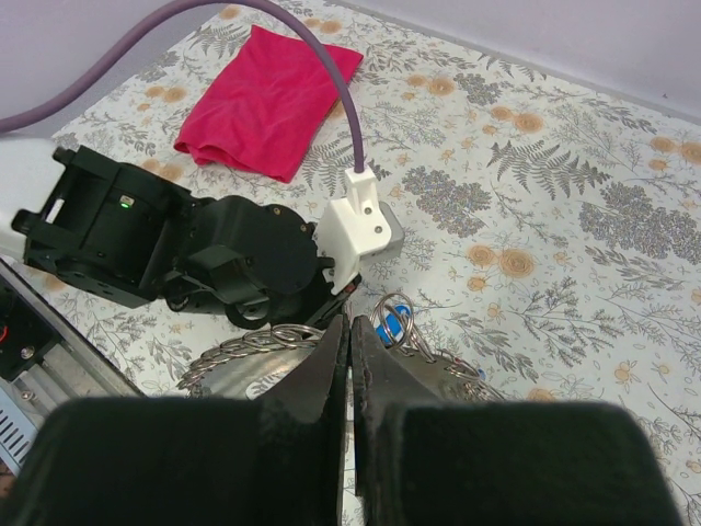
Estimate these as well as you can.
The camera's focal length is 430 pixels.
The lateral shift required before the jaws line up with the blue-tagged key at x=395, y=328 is 1.8 inches to the right.
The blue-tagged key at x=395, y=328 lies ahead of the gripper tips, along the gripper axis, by 6.8 inches.
